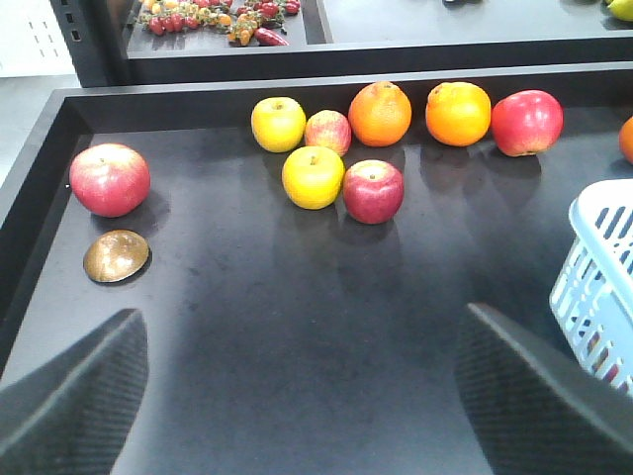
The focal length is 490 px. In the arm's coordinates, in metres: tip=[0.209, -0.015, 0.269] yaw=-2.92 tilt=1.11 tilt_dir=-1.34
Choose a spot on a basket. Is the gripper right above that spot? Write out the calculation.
Basket: at (591, 292)
Spot straight below the gripper: below the image
Error right in the image ≈ 0.258 m
Error up in the image ≈ 0.182 m
Image right, in the arm's axes = (cos(yaw), sin(yaw)) = (cos(-2.92), sin(-2.92)) = (-0.976, -0.220)
Image up, in the arm's axes = (-sin(yaw), cos(yaw)) = (0.220, -0.976)
Move = error right × image right + error up × image up = 0.258 × (-0.976, -0.220) + 0.182 × (0.220, -0.976) = (-0.212, -0.234) m
Target = tip + move = (0.209, -0.015) + (-0.212, -0.234) = (-0.003, -0.249) m
Distance to move = √((-0.212)² + (-0.234)²) = 0.316 m
Lined up (within 0.02 m)? 0.316 ≥ 0.02, so no
